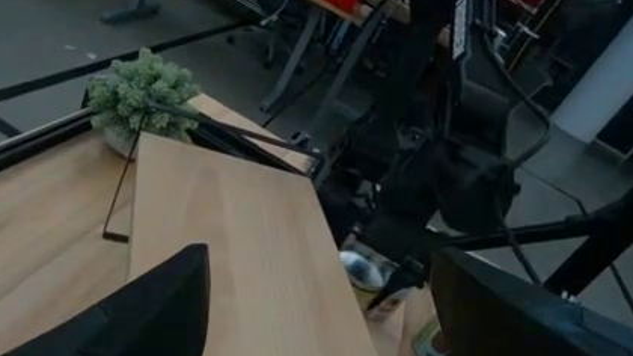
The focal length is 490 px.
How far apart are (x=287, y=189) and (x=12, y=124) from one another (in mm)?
2014

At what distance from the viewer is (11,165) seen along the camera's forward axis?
56.9 cm

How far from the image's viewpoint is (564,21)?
5.09 meters

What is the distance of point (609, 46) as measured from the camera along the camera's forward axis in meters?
5.06

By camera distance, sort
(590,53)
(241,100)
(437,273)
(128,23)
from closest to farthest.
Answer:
(437,273), (241,100), (128,23), (590,53)

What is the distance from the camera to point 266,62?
4.25 m

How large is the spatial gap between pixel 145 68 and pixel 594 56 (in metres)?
5.54

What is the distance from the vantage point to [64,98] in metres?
2.40

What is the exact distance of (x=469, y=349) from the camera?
0.301 feet

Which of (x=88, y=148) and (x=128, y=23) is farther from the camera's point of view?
(x=128, y=23)

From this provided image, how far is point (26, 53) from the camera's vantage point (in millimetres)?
2571

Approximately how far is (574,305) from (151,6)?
14.644 ft

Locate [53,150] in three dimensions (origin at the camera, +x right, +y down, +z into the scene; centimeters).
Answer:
(-35.3, -3.8, 63.1)

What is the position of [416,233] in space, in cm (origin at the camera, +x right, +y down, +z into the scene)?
(10.7, 5.9, 53.1)

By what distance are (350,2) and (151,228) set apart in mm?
2988

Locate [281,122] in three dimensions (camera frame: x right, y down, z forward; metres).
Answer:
(-0.249, -0.376, 3.352)

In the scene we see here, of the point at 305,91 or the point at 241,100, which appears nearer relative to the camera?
the point at 241,100

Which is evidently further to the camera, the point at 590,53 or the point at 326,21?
the point at 590,53

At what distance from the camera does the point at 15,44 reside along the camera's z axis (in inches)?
102.65

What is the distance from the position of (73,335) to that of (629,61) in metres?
6.00

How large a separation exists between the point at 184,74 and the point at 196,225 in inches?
13.15

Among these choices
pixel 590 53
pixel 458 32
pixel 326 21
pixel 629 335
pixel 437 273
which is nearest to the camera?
pixel 629 335

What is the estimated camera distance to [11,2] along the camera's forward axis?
2985 millimetres
